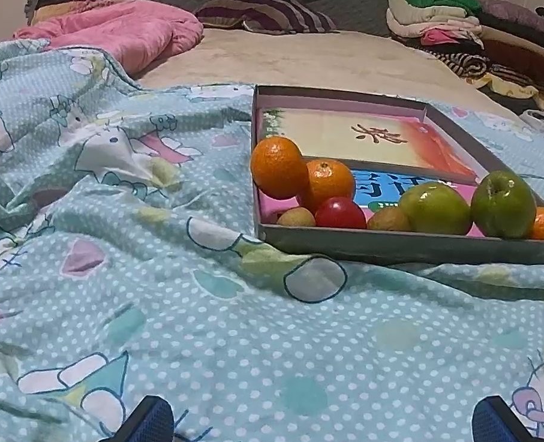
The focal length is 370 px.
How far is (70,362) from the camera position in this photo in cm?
14.7

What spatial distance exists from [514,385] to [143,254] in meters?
0.205

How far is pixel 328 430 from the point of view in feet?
0.391

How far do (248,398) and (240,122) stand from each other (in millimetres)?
338

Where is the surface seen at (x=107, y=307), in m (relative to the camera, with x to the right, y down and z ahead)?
(-0.082, 0.038, 0.164)

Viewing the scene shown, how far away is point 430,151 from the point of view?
34.7cm

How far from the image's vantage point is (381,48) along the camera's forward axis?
4.004 feet

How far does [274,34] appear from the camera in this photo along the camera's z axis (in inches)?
51.59

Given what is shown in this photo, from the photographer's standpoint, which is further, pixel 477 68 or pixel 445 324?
pixel 477 68

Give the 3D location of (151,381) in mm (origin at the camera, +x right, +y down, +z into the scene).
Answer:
(-49, 60, 129)

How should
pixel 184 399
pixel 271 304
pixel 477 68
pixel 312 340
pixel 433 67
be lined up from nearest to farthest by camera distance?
pixel 184 399 → pixel 312 340 → pixel 271 304 → pixel 433 67 → pixel 477 68

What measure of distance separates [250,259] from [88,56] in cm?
45.2

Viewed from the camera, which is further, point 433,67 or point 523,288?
point 433,67

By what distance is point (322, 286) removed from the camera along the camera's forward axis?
0.190 metres

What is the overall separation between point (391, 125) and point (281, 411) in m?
0.360

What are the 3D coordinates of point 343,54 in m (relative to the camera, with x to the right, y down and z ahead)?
(0.186, -0.493, 0.983)

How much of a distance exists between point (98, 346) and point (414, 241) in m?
0.168

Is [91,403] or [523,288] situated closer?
[91,403]

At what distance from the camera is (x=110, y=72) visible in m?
0.483

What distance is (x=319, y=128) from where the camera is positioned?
368 mm

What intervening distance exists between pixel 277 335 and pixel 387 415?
5.8 cm

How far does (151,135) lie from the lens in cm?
31.0

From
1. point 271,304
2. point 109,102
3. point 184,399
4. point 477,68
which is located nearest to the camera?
point 184,399
